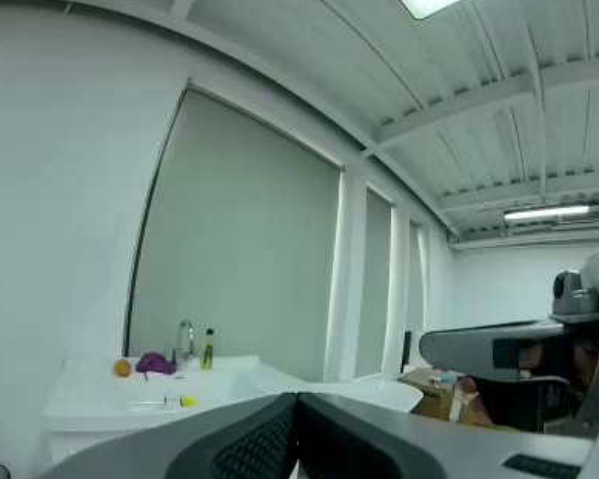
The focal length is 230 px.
camera depth of point (365, 294): 2.38 m
range point (422, 136) to point (264, 307): 2.35 m
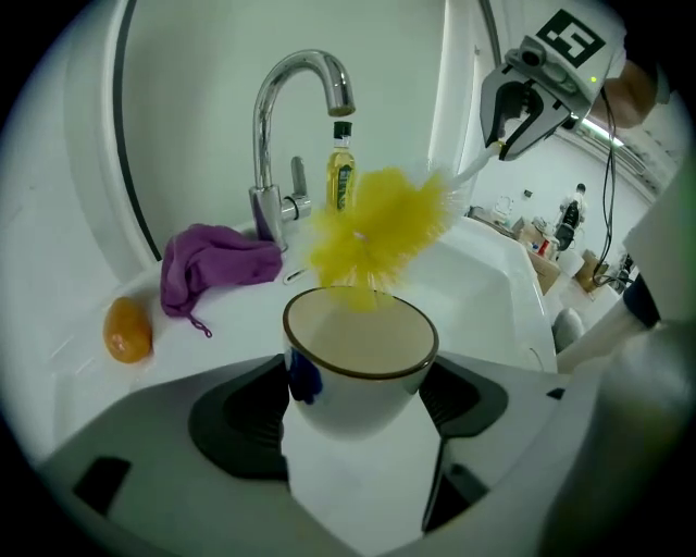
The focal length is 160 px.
camera depth of point (239, 162): 0.29 m
range point (477, 277) to point (488, 257): 0.08 m
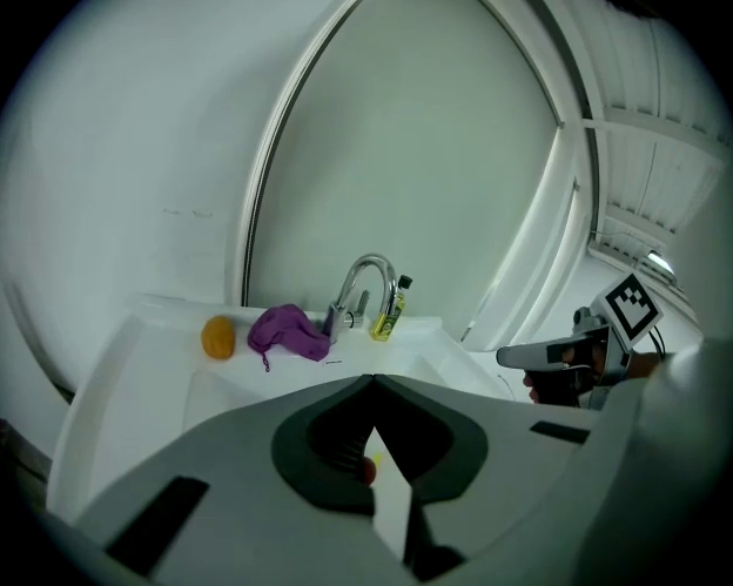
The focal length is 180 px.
camera depth of point (267, 372): 0.32 m
range point (233, 254) to point (385, 322): 0.41 m
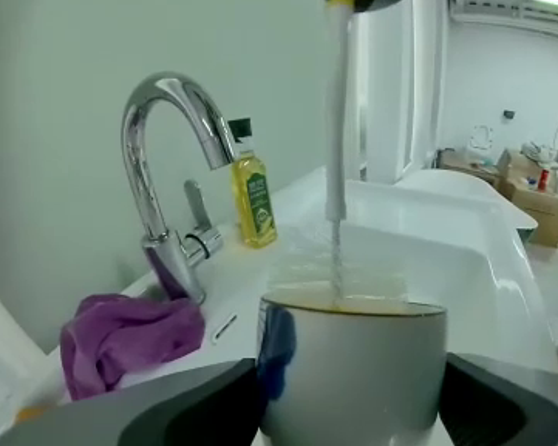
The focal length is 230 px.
camera depth of point (243, 136): 0.34 m
range point (331, 338) to point (421, 42): 2.58 m
